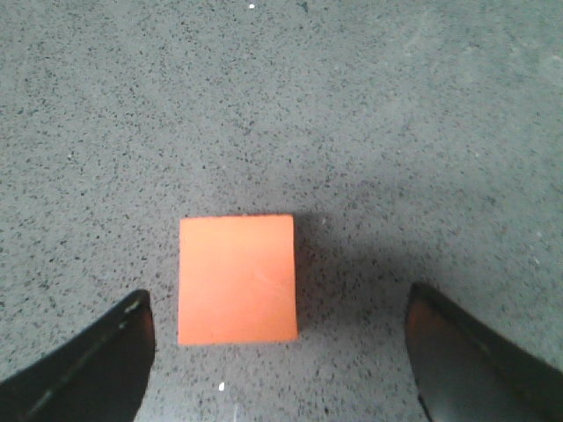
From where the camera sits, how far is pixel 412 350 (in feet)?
0.37

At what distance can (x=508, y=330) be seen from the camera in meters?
0.28

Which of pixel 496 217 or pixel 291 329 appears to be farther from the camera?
pixel 496 217

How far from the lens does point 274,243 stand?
225mm

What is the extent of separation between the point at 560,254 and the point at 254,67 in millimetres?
252

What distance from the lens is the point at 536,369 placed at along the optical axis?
7.4 centimetres

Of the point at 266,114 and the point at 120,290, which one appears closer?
the point at 120,290

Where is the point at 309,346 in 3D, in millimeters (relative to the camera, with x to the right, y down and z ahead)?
(19, 90, 268)

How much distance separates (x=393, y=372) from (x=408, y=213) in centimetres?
10.3

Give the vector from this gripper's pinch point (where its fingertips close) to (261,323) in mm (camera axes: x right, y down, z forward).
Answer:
(-11, 28, 96)

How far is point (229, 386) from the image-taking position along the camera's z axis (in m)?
0.26

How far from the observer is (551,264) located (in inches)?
11.54

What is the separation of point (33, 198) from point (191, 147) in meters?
0.11

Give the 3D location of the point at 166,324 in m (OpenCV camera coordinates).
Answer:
(-0.069, 0.076, 0.268)

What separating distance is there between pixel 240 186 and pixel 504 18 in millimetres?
256

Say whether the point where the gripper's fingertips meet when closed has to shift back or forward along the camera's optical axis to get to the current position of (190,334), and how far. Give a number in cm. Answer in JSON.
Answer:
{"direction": "forward", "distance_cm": 9.3}

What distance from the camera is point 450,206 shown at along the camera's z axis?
302 millimetres

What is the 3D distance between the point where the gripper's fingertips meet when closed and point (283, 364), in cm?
16.3

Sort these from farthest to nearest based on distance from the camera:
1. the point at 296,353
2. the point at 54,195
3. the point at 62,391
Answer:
the point at 54,195
the point at 296,353
the point at 62,391

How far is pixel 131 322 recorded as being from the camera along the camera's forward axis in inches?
3.81

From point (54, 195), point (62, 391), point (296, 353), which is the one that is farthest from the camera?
point (54, 195)

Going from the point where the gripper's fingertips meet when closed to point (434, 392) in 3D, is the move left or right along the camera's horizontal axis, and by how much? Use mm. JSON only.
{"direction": "right", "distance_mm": 32}

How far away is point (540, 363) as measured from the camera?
2.95 inches

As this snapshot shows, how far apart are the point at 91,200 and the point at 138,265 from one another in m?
0.06

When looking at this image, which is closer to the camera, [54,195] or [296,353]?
[296,353]

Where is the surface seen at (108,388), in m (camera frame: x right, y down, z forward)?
(-0.034, 0.037, 0.087)

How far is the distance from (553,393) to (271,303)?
0.517 feet
